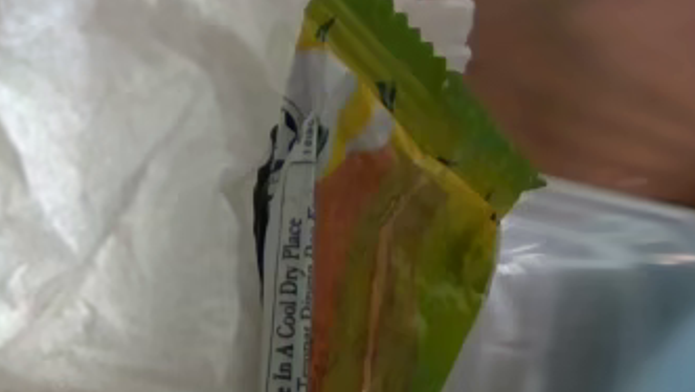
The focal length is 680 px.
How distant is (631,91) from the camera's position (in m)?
0.30

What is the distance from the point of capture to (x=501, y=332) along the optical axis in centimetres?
26.5

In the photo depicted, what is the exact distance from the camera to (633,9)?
30.2 centimetres

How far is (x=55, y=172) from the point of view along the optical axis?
24.9 cm

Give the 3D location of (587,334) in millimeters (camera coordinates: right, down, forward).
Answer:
(90, 53, 273)

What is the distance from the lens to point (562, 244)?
27.5 cm

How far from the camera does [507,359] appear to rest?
0.26 m

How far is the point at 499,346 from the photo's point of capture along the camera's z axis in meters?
0.26

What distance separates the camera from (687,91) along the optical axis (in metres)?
0.30

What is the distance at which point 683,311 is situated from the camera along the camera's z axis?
280mm

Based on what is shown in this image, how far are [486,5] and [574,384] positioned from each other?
0.507 ft

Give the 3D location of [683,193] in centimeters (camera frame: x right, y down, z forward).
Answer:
(13.2, -0.1, 29.2)

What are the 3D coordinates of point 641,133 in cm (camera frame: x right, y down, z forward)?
(11.7, -2.5, 29.5)
